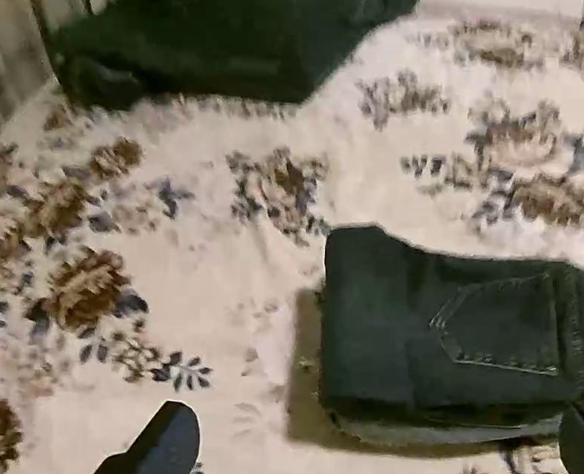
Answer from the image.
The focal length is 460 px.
- From where the camera stands, is pixel 30,244 or pixel 235,8 closer?
- pixel 30,244
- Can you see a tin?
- no
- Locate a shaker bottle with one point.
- not found
